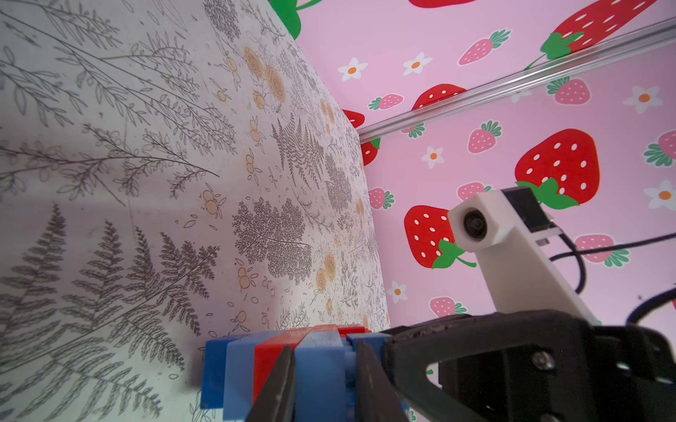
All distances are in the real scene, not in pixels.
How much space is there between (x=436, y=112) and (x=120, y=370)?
812mm

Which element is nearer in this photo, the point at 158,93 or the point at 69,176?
the point at 69,176

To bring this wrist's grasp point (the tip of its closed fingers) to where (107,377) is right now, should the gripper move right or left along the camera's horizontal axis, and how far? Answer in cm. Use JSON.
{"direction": "left", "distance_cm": 9.7}

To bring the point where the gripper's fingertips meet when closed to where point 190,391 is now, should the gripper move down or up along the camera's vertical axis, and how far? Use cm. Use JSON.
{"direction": "down", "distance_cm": 4.2}

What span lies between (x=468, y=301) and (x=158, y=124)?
0.76 metres

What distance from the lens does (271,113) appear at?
273 millimetres

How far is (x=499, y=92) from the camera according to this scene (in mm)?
650

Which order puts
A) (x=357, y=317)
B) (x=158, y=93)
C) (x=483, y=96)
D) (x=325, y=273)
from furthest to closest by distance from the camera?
(x=483, y=96) > (x=357, y=317) > (x=325, y=273) > (x=158, y=93)

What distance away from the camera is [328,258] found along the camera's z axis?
347mm

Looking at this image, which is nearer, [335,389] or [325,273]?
[335,389]

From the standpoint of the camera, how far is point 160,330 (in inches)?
4.96

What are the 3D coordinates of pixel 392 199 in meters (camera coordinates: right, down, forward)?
(0.201, -0.056, 0.744)

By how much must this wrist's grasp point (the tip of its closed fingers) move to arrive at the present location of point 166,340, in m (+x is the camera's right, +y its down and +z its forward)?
(-0.088, 0.011, 0.032)

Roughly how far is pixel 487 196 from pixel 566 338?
0.214 feet

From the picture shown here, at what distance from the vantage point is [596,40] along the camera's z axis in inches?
22.53

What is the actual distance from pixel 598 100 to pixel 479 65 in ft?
0.99

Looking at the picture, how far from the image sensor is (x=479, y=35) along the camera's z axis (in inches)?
19.61

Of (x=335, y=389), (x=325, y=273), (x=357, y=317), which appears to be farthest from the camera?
(x=357, y=317)

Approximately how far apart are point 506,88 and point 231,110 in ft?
2.49

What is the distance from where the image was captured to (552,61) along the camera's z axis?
1.994 feet

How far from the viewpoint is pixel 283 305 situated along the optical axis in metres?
0.23

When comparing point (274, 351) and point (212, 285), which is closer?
point (274, 351)

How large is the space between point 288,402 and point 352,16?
50.8 cm

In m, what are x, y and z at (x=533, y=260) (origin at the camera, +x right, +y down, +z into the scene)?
(0.104, 0.020, 0.120)

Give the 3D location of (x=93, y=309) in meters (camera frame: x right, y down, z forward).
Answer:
(-0.103, 0.037, 0.103)

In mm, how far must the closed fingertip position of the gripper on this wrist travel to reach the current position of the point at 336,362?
15

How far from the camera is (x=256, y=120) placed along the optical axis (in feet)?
0.80
